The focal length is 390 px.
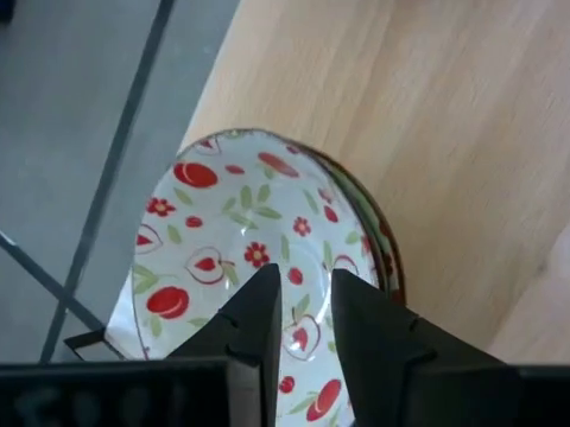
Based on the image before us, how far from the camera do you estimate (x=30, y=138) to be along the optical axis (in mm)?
1337

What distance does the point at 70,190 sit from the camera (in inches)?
49.46

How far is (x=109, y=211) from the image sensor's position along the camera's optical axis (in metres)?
1.183

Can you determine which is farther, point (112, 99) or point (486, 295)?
point (112, 99)

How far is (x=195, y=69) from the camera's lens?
43.16 inches

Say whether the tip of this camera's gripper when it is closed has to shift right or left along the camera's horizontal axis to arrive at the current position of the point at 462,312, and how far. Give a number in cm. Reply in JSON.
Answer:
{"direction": "right", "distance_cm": 11.0}

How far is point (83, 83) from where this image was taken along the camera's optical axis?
4.115 feet

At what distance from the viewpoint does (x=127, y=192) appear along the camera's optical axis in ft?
3.795

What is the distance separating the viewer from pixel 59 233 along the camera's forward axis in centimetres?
127.8

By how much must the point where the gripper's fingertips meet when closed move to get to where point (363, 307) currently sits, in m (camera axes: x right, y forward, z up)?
(0.010, -0.029, 0.000)

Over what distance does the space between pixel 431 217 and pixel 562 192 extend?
74 mm

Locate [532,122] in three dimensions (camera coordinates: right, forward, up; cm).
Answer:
(14.8, 23.3, 5.4)

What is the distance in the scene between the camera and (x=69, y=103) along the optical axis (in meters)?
1.273

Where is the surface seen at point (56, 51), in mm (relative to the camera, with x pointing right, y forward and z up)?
(-803, 1320, 569)

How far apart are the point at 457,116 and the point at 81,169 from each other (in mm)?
1264

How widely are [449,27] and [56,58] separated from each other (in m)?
1.463

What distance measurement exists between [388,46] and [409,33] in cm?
1.5

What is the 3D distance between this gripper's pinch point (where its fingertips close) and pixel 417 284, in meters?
0.178

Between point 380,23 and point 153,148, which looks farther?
point 153,148

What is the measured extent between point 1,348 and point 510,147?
1752 mm

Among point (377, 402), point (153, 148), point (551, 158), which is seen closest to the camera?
point (377, 402)

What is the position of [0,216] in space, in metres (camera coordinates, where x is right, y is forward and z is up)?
(-1.066, 1.397, -0.011)

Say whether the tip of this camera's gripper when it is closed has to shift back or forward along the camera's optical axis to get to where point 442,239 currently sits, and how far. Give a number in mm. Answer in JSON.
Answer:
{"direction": "forward", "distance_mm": 146}

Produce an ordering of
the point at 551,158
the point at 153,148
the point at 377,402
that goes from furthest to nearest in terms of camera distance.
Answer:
the point at 153,148, the point at 551,158, the point at 377,402

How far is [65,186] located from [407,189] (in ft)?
4.252

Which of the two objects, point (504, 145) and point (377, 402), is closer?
point (377, 402)

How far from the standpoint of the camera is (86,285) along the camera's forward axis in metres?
1.222
